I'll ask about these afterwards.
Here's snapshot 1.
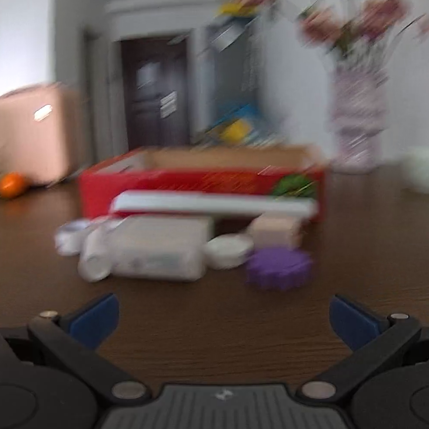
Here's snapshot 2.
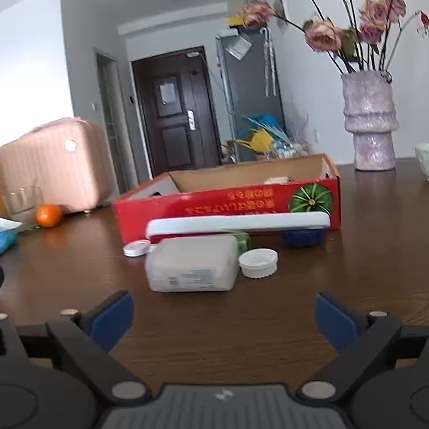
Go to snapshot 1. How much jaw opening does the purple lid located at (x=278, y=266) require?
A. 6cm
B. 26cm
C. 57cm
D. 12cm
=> A
